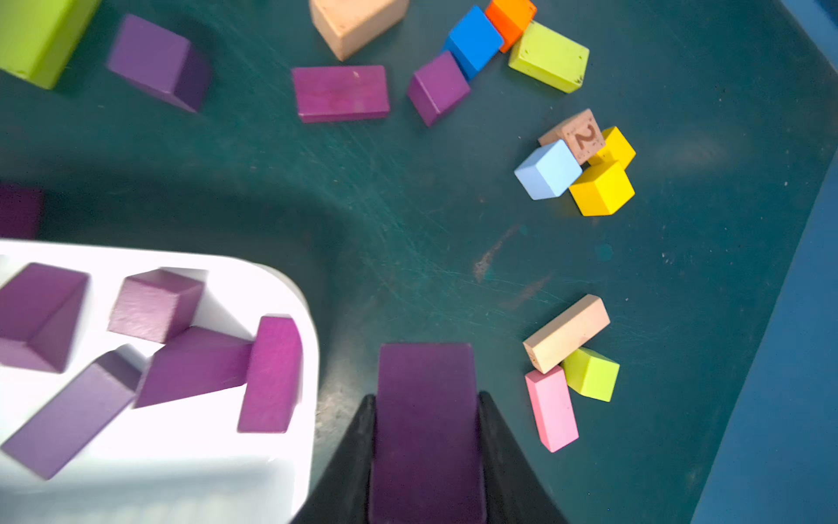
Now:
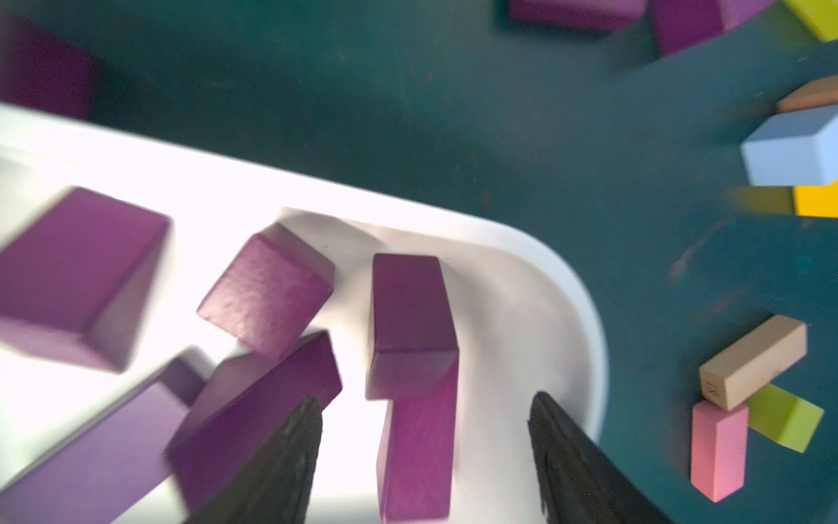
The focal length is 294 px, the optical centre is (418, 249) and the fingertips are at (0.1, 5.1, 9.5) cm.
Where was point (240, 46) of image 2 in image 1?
[127, 169]
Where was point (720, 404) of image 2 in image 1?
[540, 369]
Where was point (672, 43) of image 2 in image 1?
[429, 119]
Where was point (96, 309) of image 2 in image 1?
[37, 328]
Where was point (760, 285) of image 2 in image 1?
[565, 272]
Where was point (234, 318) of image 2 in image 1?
[128, 326]
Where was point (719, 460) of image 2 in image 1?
[546, 416]
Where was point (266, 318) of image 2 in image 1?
[148, 323]
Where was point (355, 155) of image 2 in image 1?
[208, 221]
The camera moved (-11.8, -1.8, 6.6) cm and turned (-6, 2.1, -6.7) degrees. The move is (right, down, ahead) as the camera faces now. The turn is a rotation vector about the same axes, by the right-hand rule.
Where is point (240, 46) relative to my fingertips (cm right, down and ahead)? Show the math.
Same point in image 1: (127, 169)
Lens distortion: small
Corrected for the turn = (127, 169) rotated by (6, -2.1, 6.7) degrees = (106, 94)
Parallax in x = 106 - 240 = -134 px
Pixels from centre = 106 - 418 = -312 px
Depth = (focal length × move right - pixels from centre × move ahead) / parallax = (294 × (-11.8) - (-312) × 6.6) / (-134) = (-3469.2 - (-2059.2)) / (-134) = -1410 / (-134) = 10.5 cm
Right of the camera ≈ -6.4 cm
Down from the camera ≈ -6.8 cm
Offset = (right, down, depth) - fingertips = (-6.4, -6.8, 10.5) - (0.1, 5.1, 9.5) = (-6.5, -11.9, 1.0) cm
Would closing now pinch that exact spot? no
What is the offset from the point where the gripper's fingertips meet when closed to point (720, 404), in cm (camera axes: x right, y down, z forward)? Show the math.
Same point in image 1: (540, 369)
Lens distortion: small
Corrected for the turn = (540, 369) rotated by (6, -2.1, 6.7) degrees = (511, 345)
Parallax in x = 511 - 720 = -209 px
Pixels from centre = 511 - 418 = 93 px
Depth = (focal length × move right - pixels from centre × move ahead) / parallax = (294 × (-11.8) - 93 × 6.6) / (-209) = (-3469.2 - 613.8) / (-209) = -4083 / (-209) = 19.5 cm
Right of the camera ≈ 20.1 cm
Down from the camera ≈ 9.6 cm
Offset = (right, down, depth) - fingertips = (20.1, 9.6, 19.5) - (0.1, 5.1, 9.5) = (20.0, 4.5, 10.0) cm
Would closing now pinch that exact spot? no
